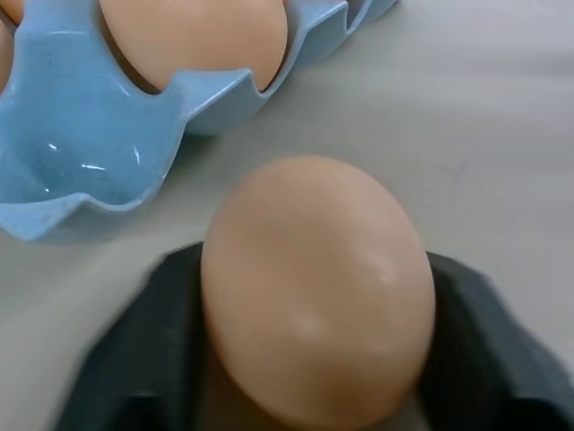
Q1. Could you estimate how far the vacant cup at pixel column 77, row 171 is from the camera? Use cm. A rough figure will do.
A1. I'd estimate 10 centimeters.

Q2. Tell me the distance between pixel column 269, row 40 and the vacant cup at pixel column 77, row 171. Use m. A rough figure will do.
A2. Around 0.05 meters, point to point.

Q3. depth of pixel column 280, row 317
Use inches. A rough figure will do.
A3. Depth: 3 inches.

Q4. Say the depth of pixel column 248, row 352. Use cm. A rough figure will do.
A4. 7 centimeters from the camera.

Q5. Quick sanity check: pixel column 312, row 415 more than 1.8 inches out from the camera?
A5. yes

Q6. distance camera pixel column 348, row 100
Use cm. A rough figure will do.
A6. Around 15 centimeters.

